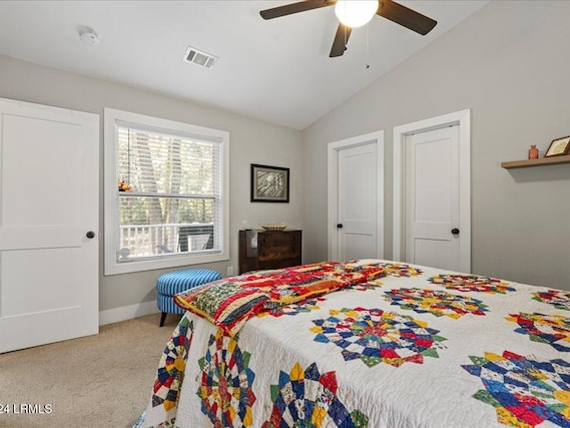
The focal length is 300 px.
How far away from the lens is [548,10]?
2.37m

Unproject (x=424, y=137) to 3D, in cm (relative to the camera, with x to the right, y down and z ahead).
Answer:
(153, -83, 326)

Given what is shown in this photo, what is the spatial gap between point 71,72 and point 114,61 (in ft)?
1.44

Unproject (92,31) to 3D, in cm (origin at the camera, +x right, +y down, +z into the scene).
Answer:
(-154, -146, 246)

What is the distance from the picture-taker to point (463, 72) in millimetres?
2877

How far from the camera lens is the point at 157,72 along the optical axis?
3.00 m

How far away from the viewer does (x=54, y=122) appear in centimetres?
265

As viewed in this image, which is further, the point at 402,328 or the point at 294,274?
the point at 294,274

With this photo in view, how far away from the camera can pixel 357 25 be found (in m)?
1.80

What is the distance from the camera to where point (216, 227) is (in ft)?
12.7

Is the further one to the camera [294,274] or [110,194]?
[110,194]

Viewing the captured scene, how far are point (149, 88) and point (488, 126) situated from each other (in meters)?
3.37

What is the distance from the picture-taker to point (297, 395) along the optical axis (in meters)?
0.84

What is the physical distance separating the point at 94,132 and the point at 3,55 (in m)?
0.86

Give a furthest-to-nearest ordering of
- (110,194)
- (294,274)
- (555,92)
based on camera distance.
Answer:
(110,194) > (555,92) > (294,274)

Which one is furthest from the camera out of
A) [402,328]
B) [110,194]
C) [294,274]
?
[110,194]

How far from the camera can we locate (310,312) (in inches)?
46.1

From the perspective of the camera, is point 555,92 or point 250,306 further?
point 555,92

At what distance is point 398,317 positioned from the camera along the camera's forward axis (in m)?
1.11

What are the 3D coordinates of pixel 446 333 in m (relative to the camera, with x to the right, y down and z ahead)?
(0.52, 0.39, 0.96)

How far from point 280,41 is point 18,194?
2.61 meters

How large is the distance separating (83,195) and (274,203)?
90.1 inches

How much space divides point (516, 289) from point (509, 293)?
0.41 ft
